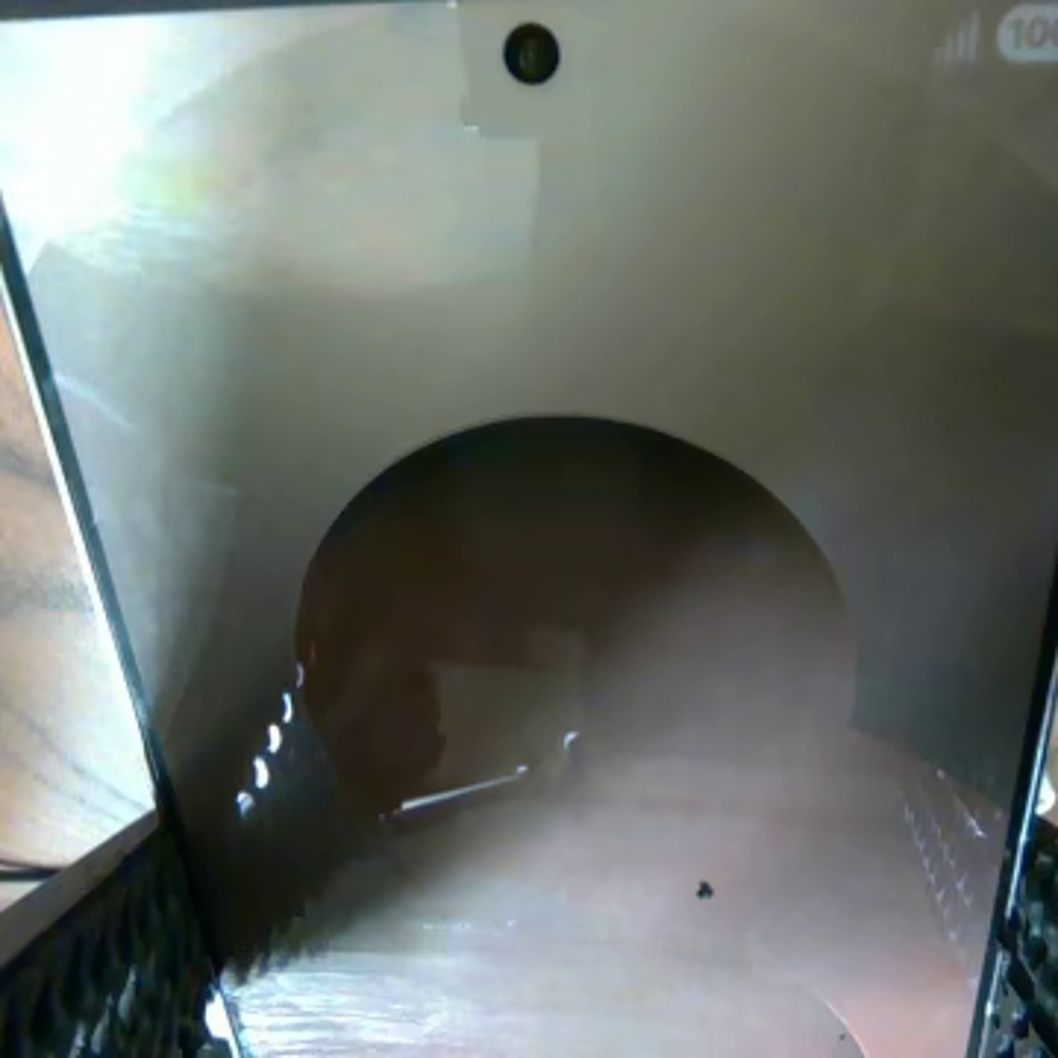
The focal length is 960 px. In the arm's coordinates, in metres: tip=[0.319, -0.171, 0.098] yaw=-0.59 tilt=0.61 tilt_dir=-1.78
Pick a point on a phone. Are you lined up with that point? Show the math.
Phone: at (568, 310)
Spot straight below the gripper: (608, 867)
Gap right in the image ≈ 0.004 m
Gap up in the image ≈ 0.050 m
Image right, in the arm's axes = (cos(yaw), sin(yaw)) = (cos(-0.59), sin(-0.59)) = (0.831, -0.556)
Image up, in the arm's axes = (-sin(yaw), cos(yaw)) = (0.556, 0.831)
Move = gap right × image right + gap up × image up = 0.004 × (0.831, -0.556) + 0.050 × (0.556, 0.831) = (0.031, 0.039) m
Goal = tip + move = (0.319, -0.171) + (0.031, 0.039) = (0.350, -0.132) m
Distance to move = √(0.031² + 0.039²) = 0.050 m
Lined up (within 0.02 m)? 0.050 ≥ 0.02, so no
